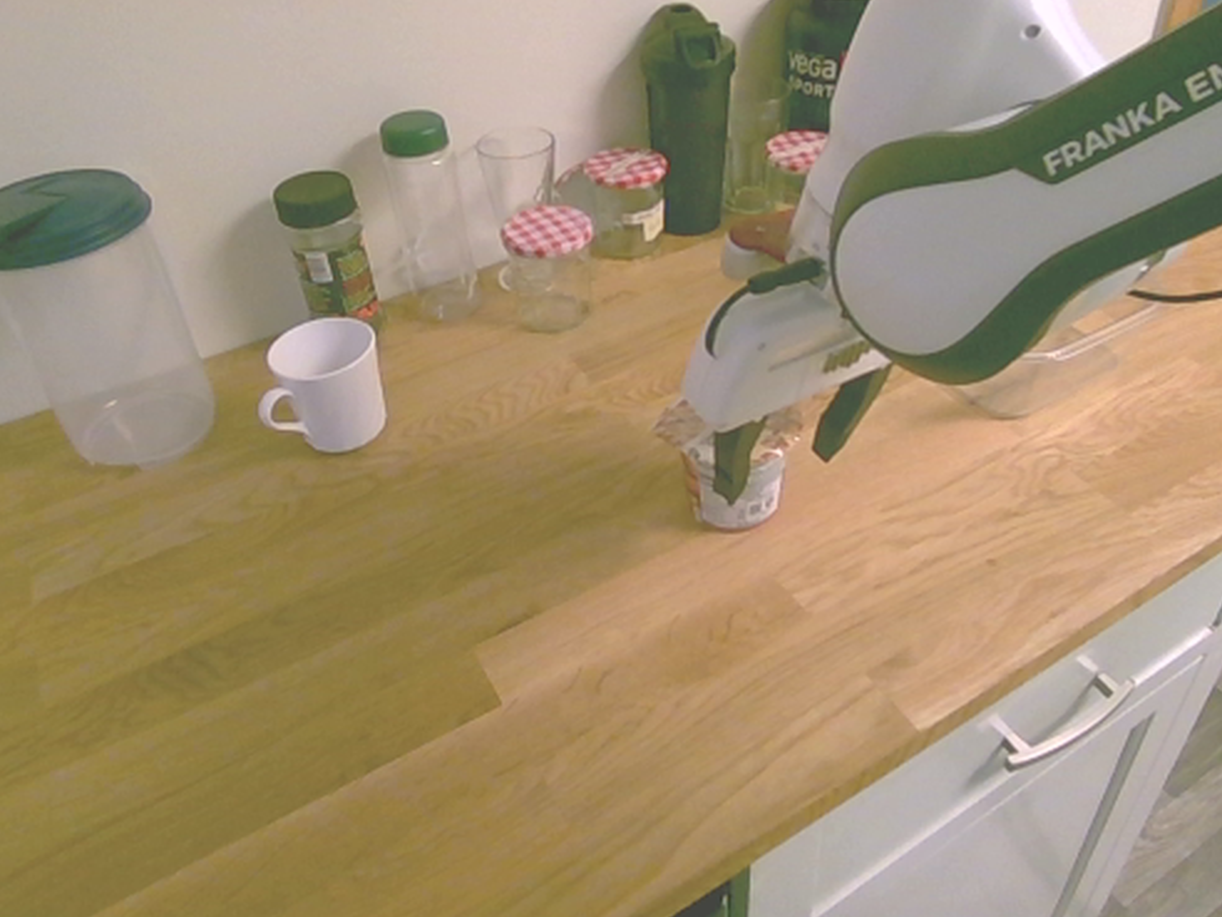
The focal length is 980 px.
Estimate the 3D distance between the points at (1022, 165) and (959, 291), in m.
0.049
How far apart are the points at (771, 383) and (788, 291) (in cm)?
5.5
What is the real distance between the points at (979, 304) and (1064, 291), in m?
0.029
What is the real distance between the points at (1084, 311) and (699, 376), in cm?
20.6
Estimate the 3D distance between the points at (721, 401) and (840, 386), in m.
0.154
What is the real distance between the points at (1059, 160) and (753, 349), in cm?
20.9
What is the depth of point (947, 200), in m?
0.355
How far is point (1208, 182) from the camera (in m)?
0.298
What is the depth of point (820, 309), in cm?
52.7
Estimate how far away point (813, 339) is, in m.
0.545
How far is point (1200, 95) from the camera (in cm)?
29.2
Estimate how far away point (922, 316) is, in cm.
37.1
